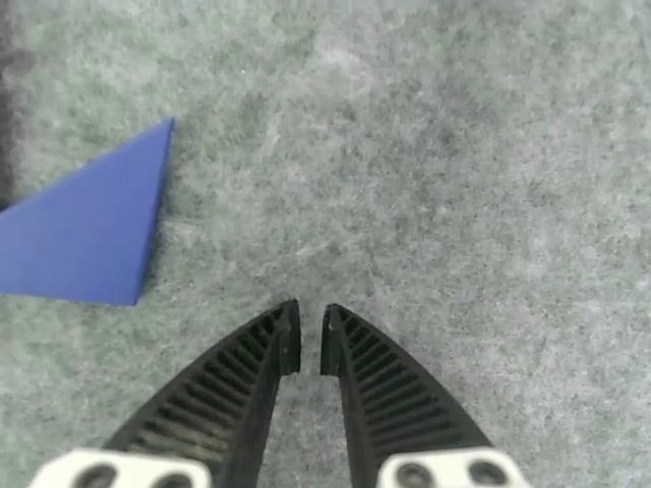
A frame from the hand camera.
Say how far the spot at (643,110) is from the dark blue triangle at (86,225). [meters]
0.170 m

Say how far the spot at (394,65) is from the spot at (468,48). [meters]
0.024 m

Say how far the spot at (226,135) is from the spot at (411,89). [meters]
0.055 m

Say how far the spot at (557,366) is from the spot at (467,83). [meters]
0.092 m

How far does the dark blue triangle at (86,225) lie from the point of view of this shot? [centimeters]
10.8 cm

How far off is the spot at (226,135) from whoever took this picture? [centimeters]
12.6 cm

